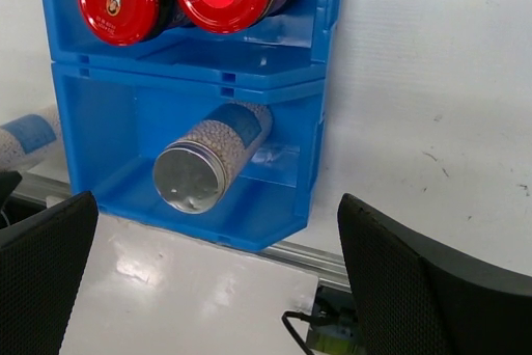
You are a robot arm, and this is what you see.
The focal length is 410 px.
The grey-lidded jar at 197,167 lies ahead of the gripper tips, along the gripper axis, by 0.104 m.
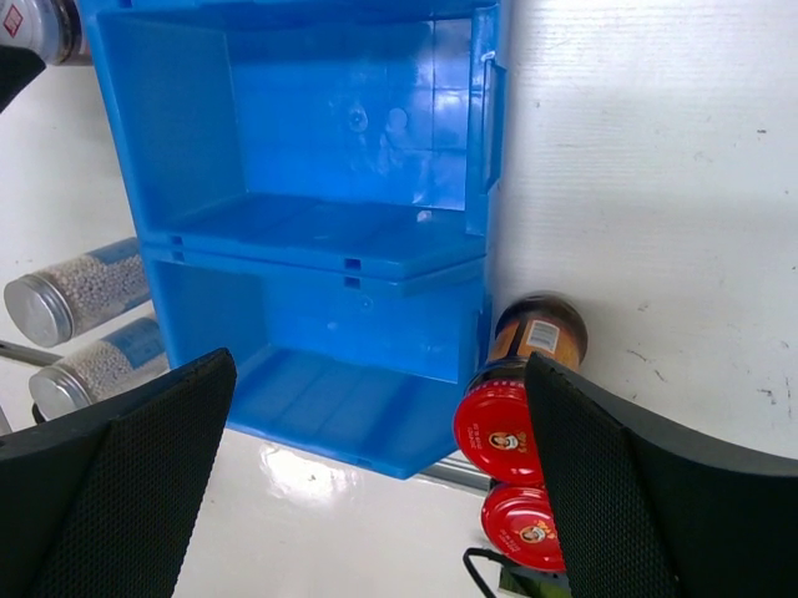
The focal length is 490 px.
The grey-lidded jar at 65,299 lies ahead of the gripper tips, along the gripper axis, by 0.154 m.
